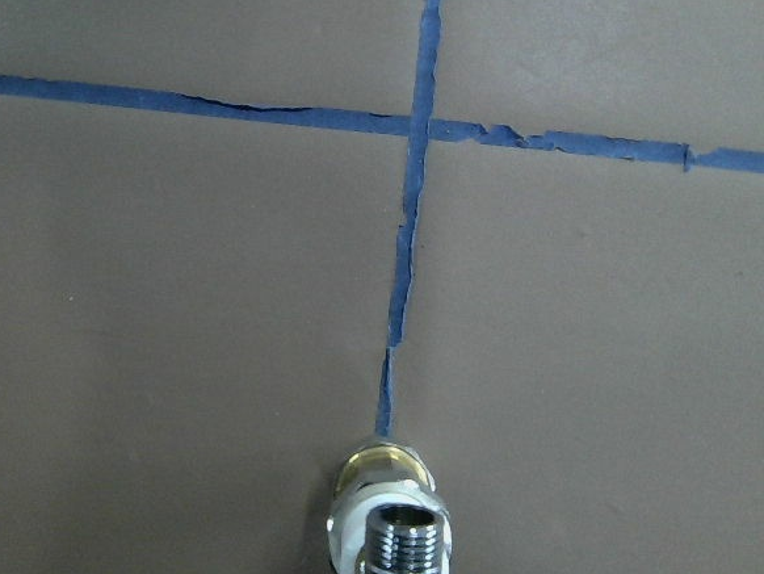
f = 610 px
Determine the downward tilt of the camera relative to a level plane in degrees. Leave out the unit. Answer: 86
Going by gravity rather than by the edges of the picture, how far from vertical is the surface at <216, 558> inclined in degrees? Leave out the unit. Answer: 90
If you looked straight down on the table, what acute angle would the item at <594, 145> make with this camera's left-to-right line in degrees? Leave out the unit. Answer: 6
